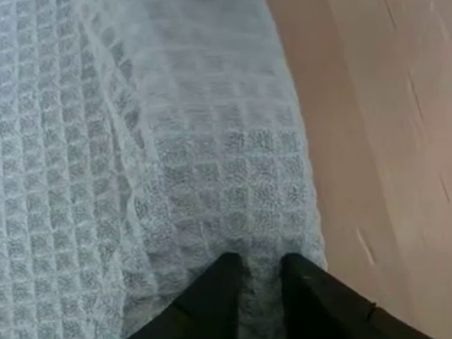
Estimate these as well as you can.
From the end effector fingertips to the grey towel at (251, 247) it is 0.4 inches.
